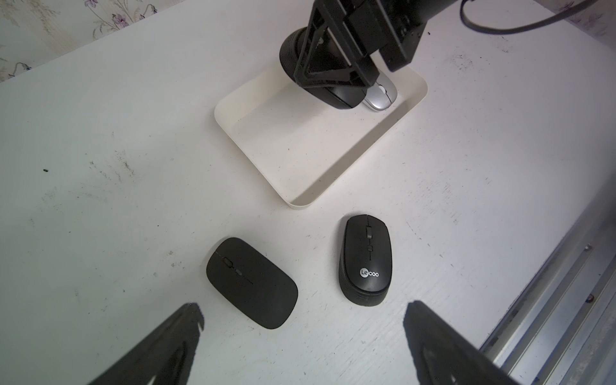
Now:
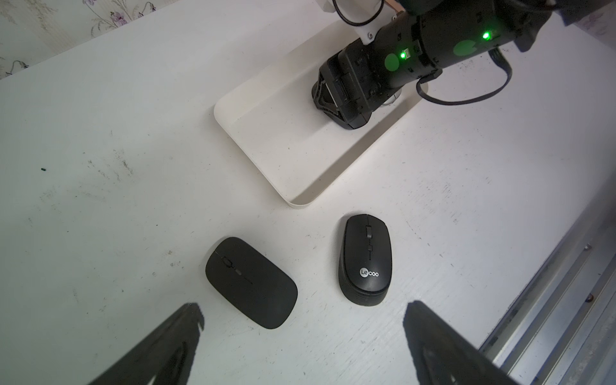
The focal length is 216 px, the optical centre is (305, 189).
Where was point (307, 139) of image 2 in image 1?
[307, 140]
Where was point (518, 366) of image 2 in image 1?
[518, 366]
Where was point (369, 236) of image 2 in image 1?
[369, 236]
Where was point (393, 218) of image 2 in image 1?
[393, 218]
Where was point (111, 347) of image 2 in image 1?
[112, 347]
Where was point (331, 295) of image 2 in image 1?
[332, 295]
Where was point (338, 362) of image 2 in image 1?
[339, 362]
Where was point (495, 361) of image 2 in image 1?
[495, 361]
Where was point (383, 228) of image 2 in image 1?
[383, 228]
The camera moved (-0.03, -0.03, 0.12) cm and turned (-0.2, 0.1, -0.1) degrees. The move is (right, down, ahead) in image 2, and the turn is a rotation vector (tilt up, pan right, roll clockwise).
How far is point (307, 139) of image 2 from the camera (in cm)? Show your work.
Same point in image 1: (307, 140)
Lens distortion: small
Corrected for the turn = (307, 140) rotated by (0.2, -0.1, 0.1) degrees = (307, 139)
Parallax in x = 307 - 307 = 0 px, too small to triangulate
Depth ~ 32.4 cm
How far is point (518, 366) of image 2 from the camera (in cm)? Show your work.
Same point in image 1: (518, 366)
Lens distortion: small, but non-square pixels can throw off triangulation
Depth ~ 24.2 cm
